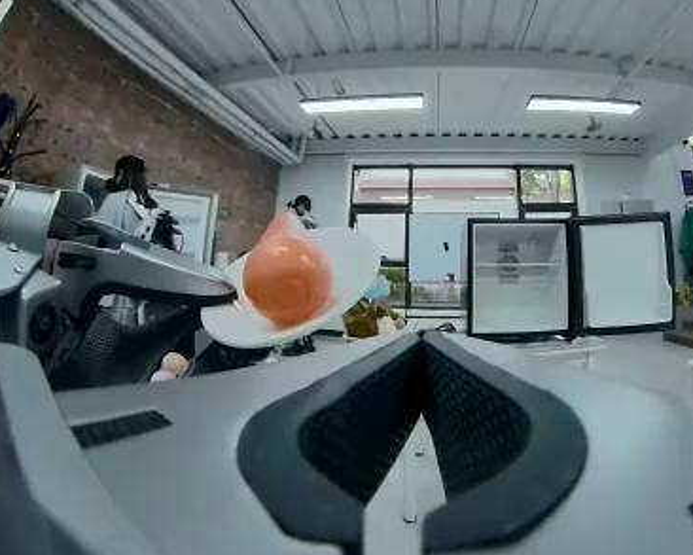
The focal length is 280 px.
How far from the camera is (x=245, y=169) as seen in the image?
11.983ft

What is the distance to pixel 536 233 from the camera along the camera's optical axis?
109.2cm

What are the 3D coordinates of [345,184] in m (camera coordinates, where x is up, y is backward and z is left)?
(1.390, -4.252, 0.049)

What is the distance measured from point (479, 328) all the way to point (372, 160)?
3672mm

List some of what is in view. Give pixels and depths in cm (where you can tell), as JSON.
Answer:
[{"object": "plate", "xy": [337, 279]}, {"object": "food", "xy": [284, 275], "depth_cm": 14.2}, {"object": "glass-door fridge", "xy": [519, 279]}]

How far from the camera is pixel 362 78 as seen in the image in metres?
2.397

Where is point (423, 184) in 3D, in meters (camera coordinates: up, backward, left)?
(1.362, -4.000, -1.119)

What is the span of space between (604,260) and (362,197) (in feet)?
12.553

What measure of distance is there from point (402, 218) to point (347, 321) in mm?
2400

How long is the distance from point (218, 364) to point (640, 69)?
15.662ft

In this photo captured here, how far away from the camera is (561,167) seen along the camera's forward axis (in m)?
3.226

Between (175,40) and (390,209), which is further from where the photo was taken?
(390,209)

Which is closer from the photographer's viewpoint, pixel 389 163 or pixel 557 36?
pixel 557 36

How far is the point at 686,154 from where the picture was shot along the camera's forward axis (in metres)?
2.228

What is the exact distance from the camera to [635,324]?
27.97 inches

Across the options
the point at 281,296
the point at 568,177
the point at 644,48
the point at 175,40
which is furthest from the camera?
the point at 568,177

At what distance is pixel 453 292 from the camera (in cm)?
389.3

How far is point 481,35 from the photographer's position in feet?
4.972
